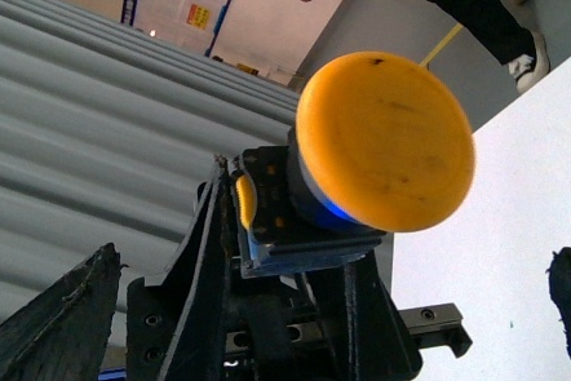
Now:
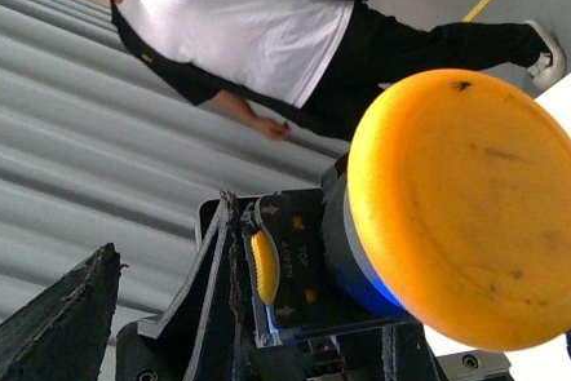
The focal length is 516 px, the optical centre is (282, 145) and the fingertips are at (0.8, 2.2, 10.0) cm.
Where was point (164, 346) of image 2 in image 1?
[167, 294]
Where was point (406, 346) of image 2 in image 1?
[364, 285]
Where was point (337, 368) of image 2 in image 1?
[313, 318]
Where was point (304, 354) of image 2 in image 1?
[286, 308]
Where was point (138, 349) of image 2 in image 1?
[145, 298]
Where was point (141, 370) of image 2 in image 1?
[147, 313]
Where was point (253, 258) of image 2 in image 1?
[238, 198]
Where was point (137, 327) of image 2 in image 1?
[144, 280]
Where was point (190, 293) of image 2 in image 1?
[189, 243]
